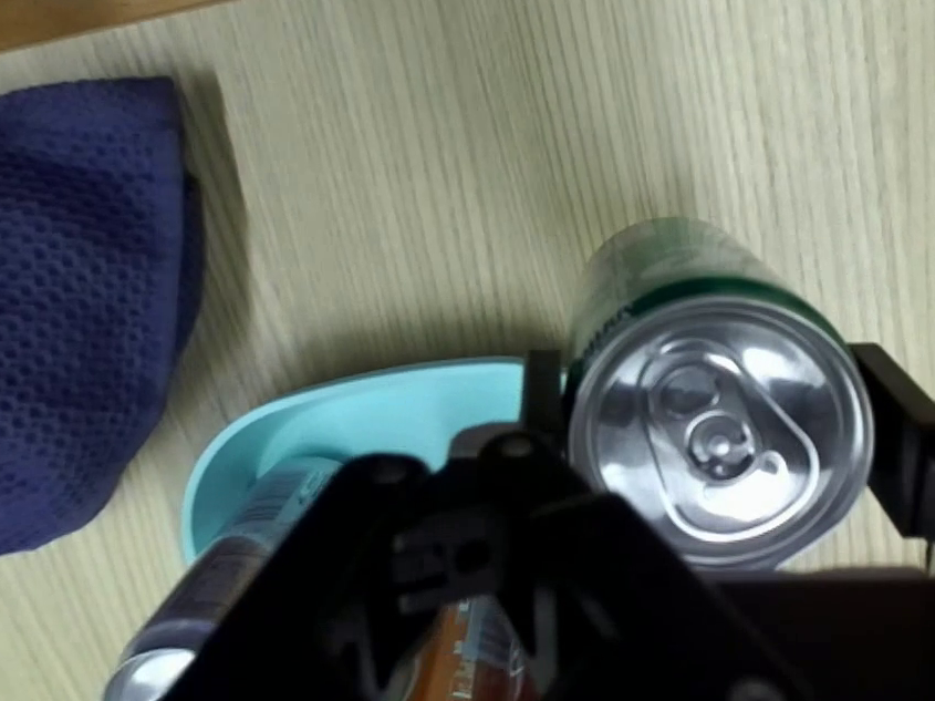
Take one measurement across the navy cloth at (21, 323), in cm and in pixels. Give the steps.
Real span ≈ 15.5 cm
Opposite edges: (21, 91), (21, 548)
Span in the image = 548 - 91 = 457 px
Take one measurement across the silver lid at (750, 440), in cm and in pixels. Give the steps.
Real span ≈ 5.3 cm
Opposite edges: (618, 334), (843, 515)
Span in the image = sqrt((843 - 618)^2 + (515 - 334)^2) = 289 px
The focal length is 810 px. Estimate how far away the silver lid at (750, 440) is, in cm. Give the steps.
Distance from the camera = focal length * real span / span in the image = 810 * 5.3 / 289 = 14.9 cm
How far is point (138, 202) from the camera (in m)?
0.27
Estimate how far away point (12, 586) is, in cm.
36.2
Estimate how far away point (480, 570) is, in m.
0.12
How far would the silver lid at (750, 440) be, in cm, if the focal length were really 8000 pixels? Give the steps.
Distance from the camera = focal length * real span / span in the image = 8000 * 5.3 / 289 = 146.7 cm
